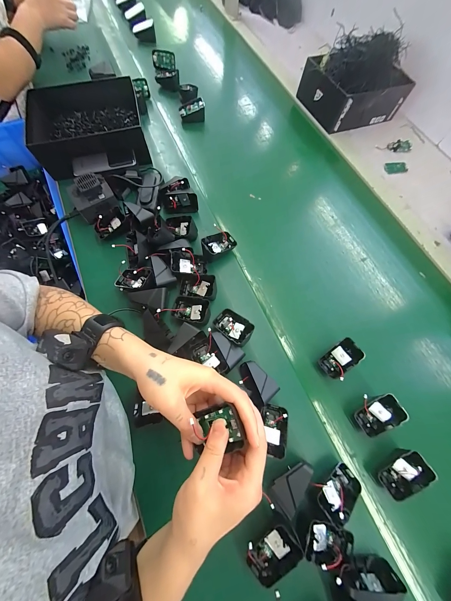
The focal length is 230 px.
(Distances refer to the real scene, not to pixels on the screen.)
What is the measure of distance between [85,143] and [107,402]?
1.704 ft

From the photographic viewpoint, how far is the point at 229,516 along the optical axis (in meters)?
0.201

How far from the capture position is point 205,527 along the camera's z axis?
19.6 cm

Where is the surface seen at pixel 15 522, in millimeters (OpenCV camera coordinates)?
(-142, 150, 152)

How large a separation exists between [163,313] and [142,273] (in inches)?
3.37

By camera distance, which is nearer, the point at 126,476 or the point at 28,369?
the point at 28,369

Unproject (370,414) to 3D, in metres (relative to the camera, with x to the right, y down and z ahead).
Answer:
(0.236, 0.186, 0.367)

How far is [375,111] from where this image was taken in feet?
2.062

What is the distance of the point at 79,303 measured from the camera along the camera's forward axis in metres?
0.306

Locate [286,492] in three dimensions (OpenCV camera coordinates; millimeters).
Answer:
(82, 257, 303)

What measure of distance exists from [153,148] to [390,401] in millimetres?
723

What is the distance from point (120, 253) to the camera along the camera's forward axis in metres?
0.450

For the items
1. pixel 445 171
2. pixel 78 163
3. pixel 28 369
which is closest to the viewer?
pixel 28 369

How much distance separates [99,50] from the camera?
726mm

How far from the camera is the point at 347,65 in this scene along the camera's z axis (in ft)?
1.807

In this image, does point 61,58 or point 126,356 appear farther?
point 61,58

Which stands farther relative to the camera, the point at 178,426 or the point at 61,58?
the point at 61,58

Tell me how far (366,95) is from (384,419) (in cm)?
76.4

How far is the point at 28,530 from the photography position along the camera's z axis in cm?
15.5

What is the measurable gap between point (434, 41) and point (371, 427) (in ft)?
3.088

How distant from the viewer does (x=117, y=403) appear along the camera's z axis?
0.347 metres

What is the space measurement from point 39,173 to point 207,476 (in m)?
1.023

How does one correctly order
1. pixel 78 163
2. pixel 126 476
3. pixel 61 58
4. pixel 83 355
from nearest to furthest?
pixel 83 355 → pixel 126 476 → pixel 78 163 → pixel 61 58
